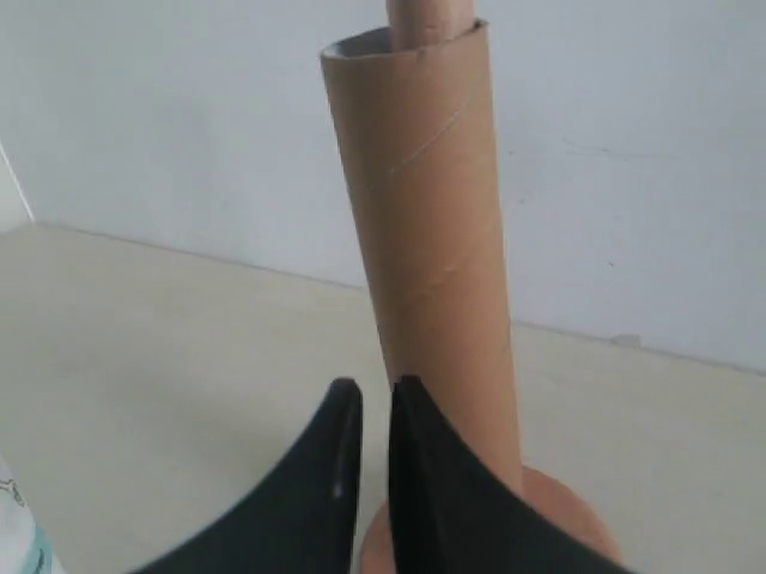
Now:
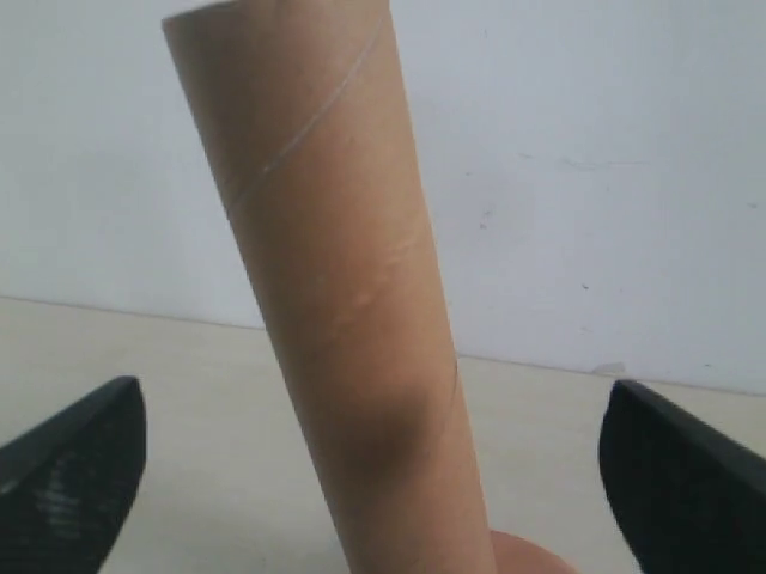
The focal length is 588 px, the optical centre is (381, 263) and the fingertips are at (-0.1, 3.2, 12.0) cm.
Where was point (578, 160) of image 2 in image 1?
[610, 150]
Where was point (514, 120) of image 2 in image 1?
[557, 109]
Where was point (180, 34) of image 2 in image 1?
[338, 71]
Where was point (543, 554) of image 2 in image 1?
[561, 487]
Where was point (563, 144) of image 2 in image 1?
[599, 134]
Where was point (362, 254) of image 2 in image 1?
[453, 231]
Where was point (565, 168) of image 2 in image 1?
[599, 156]
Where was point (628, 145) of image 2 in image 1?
[658, 140]
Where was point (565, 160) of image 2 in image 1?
[599, 149]
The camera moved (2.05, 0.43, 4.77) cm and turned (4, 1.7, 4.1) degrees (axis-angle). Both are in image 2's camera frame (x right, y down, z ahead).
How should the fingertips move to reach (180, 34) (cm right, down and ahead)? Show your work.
In image 1: (338, 71)
Lens distortion: small
Without the rotation = (338, 71) rotated by (-4, -1.7, -4.1) degrees = (309, 119)
Shift in x = 309 - 180 = 129 px
Pixels from centre = 309 - 381 = -72 px
Depth = (focal length × move right - pixels from centre × move ahead) / shift = (588 × 2.05 - (-72) × 4.77) / 129 = (1205.4 - (-343.44)) / 129 = 1548.84 / 129 = 12.0 cm
Right of the camera = (x - centre x) × depth / focal length = (180 - 381) × 12.0 / 588 = -4.1 cm
Down from the camera = (y - centre y) × depth / focal length = (34 - 263) × 12.0 / 588 = -4.7 cm
From the fingertips = (right, down, depth) - fingertips = (-4.1, -4.7, 12.0) - (-0.1, 3.2, 12.0) = (-4.0, -7.9, 0.0) cm
Would the fingertips close on that exact spot? no
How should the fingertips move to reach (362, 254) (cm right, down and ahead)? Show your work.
In image 1: (453, 231)
Lens distortion: small
Without the rotation = (453, 231) rotated by (-4, -1.7, -4.1) degrees = (434, 268)
Shift in x = 434 - 362 = 72 px
Pixels from centre = 434 - 381 = 53 px
Depth = (focal length × move right - pixels from centre × move ahead) / shift = (588 × 2.05 - 53 × 4.77) / 72 = (1205.4 - 252.81) / 72 = 952.59 / 72 = 13.2 cm
Right of the camera = (x - centre x) × depth / focal length = (362 - 381) × 13.2 / 588 = -0.4 cm
Down from the camera = (y - centre y) × depth / focal length = (254 - 263) × 13.2 / 588 = -0.2 cm
From the fingertips = (right, down, depth) - fingertips = (-0.4, -0.2, 13.2) - (-0.1, 3.2, 12.0) = (-0.3, -3.4, 1.2) cm
Would the fingertips close on that exact spot? no
